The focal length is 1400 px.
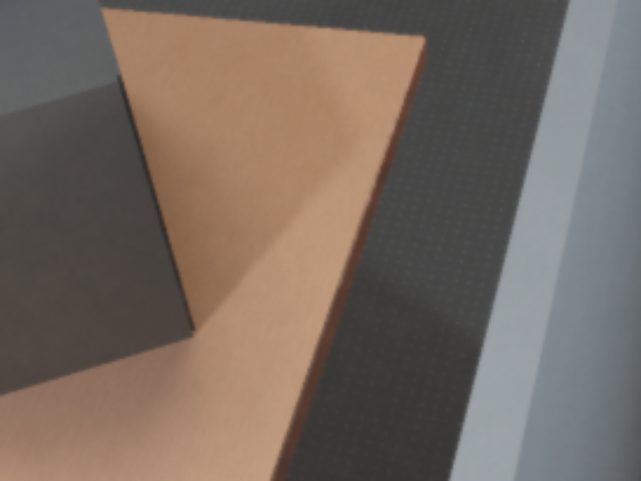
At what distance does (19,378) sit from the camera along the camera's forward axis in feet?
3.553

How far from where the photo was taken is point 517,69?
224.5cm

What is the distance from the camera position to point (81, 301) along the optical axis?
104.1 centimetres

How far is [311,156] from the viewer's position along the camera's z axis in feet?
4.021

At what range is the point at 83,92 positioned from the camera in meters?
0.899

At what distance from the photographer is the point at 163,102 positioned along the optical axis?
129.4 centimetres

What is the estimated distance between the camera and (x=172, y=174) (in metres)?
1.230

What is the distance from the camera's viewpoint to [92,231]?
0.992 m
